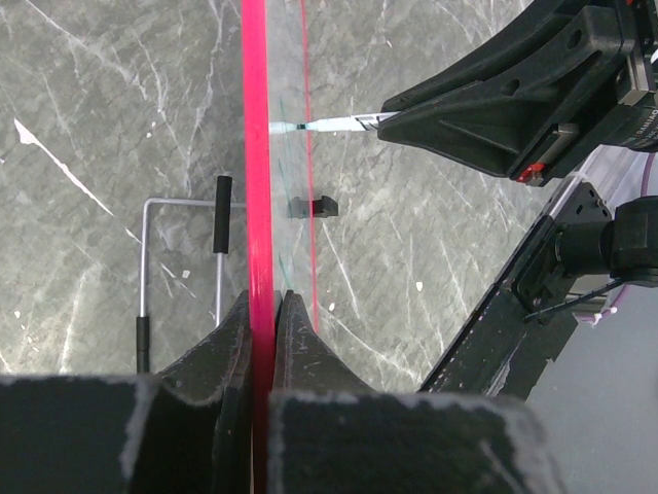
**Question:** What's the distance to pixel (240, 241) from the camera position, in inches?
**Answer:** 15.5 inches

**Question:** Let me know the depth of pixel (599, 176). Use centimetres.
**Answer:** 63.3 centimetres

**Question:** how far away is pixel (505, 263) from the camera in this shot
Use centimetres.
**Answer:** 54.1 centimetres

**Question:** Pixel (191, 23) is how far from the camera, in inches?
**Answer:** 15.3 inches

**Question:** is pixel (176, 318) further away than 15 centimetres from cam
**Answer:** yes

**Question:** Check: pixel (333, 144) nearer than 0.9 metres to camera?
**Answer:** yes

